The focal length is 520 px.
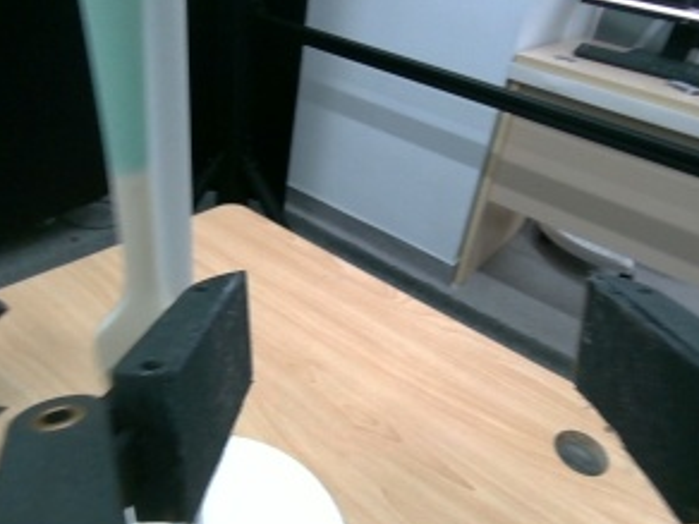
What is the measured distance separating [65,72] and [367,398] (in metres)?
1.436

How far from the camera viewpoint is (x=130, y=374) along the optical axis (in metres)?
0.067

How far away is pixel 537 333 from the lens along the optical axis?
1.551 m

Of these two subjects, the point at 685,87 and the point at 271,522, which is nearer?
the point at 271,522

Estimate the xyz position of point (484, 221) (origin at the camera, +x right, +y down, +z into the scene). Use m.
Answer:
(0.432, -0.130, 1.648)

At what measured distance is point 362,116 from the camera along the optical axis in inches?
66.71

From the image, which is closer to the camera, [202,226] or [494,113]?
[202,226]

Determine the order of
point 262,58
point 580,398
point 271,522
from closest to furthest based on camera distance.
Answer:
point 271,522 → point 580,398 → point 262,58

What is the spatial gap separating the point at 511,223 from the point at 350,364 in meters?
1.529

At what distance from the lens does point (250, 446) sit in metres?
0.415

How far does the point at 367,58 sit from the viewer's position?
4.152 ft

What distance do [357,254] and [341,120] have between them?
45.6 centimetres

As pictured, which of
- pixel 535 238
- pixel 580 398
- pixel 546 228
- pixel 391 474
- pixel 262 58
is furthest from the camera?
pixel 535 238

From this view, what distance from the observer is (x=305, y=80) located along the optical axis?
1.776 metres

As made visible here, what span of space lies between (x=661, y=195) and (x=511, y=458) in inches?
42.53

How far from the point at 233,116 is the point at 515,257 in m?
1.107

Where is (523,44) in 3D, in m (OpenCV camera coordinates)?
(0.452, -0.567, 1.343)

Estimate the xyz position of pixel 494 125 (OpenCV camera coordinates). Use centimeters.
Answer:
(40.2, -37.8, 143.2)

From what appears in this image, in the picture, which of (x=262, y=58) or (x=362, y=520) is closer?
(x=362, y=520)

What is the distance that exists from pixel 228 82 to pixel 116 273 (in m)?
1.006

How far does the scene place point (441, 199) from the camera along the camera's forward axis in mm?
1627

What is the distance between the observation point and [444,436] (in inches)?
18.05

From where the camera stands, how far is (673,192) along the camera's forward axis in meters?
1.239
